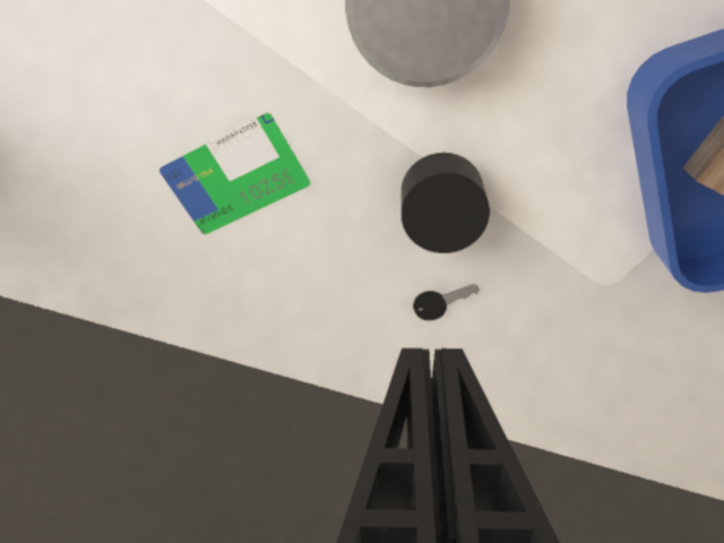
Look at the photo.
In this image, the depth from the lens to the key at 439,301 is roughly 455 millimeters.
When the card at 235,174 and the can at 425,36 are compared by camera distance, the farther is the card.
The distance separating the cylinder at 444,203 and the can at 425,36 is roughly 95 millimeters.
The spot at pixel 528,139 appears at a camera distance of 395 millimeters.
